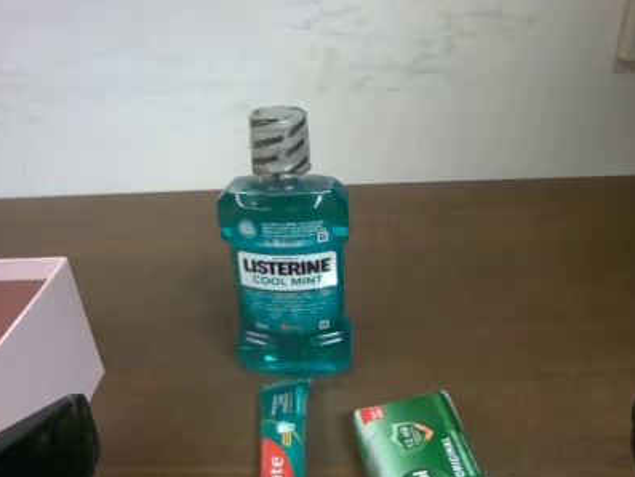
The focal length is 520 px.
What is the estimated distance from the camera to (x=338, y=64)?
22.23 inches

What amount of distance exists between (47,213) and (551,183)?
1.913 ft

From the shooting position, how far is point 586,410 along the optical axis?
1.020ft

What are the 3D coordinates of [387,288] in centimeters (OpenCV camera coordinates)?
(6.0, 4.2, 43.4)

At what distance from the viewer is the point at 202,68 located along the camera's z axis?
566 mm

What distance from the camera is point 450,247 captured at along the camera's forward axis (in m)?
0.490

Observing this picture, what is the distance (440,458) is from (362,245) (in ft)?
0.873

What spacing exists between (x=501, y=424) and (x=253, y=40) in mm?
442

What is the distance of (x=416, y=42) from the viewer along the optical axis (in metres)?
0.552

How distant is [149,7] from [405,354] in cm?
43.1

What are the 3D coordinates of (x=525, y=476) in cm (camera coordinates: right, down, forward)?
(11.2, 12.8, 27.4)

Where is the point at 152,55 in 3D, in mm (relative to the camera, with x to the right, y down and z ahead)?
(-175, -196, 559)

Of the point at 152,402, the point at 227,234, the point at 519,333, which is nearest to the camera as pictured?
the point at 227,234

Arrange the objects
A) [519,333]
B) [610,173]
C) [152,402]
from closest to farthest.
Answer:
1. [152,402]
2. [519,333]
3. [610,173]

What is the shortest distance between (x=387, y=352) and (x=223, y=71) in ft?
1.197

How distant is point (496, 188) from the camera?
60.8 cm

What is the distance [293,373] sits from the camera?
0.349 metres

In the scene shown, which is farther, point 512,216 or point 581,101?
point 581,101

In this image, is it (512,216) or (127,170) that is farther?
(127,170)

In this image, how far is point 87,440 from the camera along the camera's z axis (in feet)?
0.310

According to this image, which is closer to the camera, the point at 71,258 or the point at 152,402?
the point at 152,402

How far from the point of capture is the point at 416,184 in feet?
2.050

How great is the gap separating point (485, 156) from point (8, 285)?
0.508m
